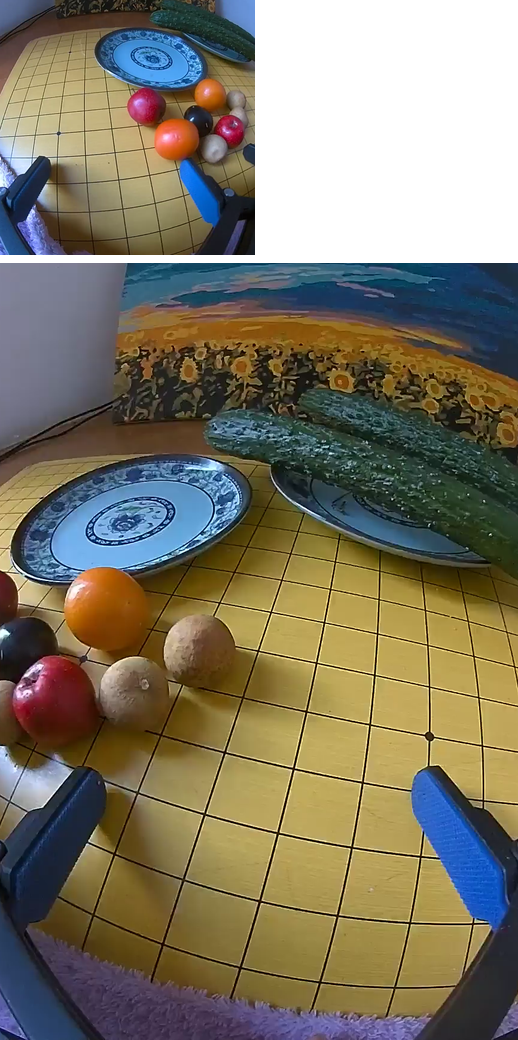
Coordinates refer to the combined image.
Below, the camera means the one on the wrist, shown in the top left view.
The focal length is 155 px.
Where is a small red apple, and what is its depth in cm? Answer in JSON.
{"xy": [229, 130], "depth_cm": 10.4}
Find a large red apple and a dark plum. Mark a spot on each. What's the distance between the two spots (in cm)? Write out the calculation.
Large red apple: at (146, 106), depth ≈ 11.5 cm
Dark plum: at (199, 120), depth ≈ 11.2 cm
Offset across the image ≈ 4.6 cm
Depth offset = 11.5 - 11.2 = 0.3 cm
Distance = √(offset across the image² + depth offset²) = √(4.6² + 0.3²) = 4.6 cm
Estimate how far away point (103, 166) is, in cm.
11.5
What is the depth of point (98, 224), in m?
0.088
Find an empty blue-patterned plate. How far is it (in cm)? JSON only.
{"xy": [150, 58], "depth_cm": 19.2}
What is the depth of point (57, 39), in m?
0.240
